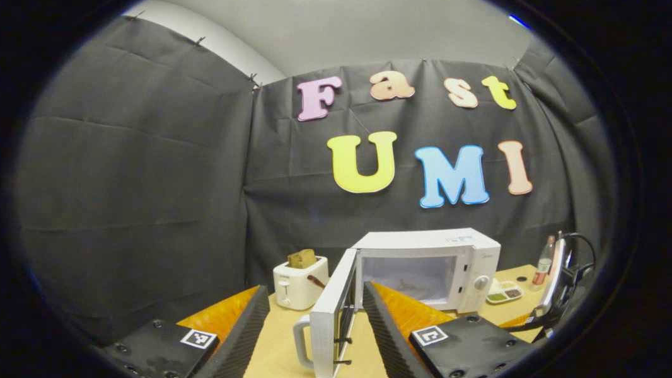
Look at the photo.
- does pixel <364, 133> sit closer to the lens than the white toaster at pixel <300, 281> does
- no
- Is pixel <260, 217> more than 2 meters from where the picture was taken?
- no
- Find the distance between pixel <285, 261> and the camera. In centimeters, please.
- Pixel <285, 261> sits about 98.8 centimeters away.
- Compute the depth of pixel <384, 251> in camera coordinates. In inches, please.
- 20.4 inches from the camera.
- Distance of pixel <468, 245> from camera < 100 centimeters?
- yes
